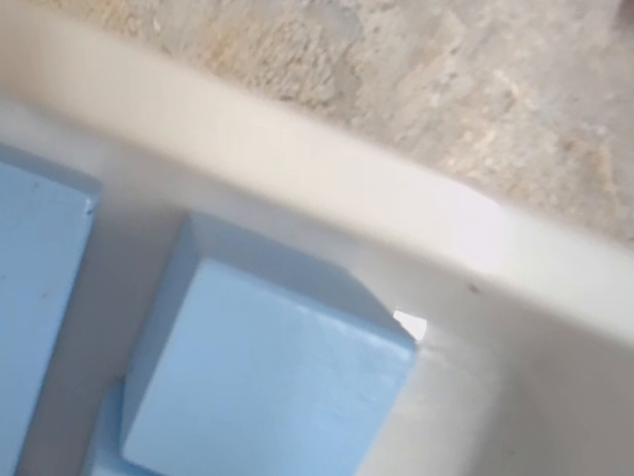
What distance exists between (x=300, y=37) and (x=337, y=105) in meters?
0.01

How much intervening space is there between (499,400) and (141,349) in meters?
0.06

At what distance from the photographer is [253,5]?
101mm

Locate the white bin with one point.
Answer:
(203, 147)

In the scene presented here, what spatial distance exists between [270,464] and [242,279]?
27 millimetres

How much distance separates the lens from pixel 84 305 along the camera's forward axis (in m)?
0.10

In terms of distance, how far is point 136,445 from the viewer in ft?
0.28

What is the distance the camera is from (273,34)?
0.10 meters

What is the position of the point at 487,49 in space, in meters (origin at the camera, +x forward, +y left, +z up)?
(0.111, -0.023, 0.026)

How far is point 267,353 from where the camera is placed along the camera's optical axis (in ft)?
0.29

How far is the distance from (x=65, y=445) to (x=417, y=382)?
0.06m

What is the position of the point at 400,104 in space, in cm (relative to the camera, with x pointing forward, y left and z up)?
(10.9, -1.1, 1.9)

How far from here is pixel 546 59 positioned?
0.11 m

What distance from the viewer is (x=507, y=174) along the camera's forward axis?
0.381 feet

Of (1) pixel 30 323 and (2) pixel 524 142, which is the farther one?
(2) pixel 524 142

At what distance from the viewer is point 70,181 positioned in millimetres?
89
